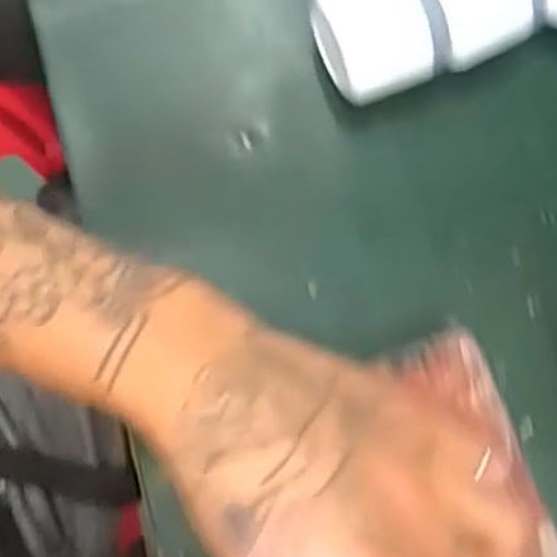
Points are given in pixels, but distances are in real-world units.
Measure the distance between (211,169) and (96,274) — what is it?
13.8 centimetres

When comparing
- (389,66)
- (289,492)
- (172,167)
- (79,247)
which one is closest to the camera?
(289,492)

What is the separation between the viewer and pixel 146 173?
1.394 ft

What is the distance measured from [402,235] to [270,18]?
0.466ft

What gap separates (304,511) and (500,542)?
0.258ft

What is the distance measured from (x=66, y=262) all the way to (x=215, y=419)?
0.09 m

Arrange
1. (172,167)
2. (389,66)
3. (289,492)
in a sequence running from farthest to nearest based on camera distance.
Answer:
(172,167)
(389,66)
(289,492)

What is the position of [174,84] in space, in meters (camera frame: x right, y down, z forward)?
(-0.057, -0.106, 0.422)

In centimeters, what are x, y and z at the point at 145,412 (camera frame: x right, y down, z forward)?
(-4.8, 4.8, 28.9)

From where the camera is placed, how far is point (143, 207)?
1.412 feet

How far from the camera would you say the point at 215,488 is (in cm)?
27.9

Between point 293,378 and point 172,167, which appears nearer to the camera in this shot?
point 293,378

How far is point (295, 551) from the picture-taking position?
271mm

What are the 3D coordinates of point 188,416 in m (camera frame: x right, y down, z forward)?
(-0.032, 0.049, 0.285)

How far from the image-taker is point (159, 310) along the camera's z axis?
0.987 feet

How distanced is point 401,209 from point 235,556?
0.23 meters

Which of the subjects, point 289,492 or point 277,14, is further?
point 277,14

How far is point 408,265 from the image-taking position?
0.45m

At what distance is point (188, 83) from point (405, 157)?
0.13 meters

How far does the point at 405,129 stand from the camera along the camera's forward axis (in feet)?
1.41

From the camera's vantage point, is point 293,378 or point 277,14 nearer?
point 293,378

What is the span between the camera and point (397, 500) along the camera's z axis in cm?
27.0

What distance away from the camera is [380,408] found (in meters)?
0.29
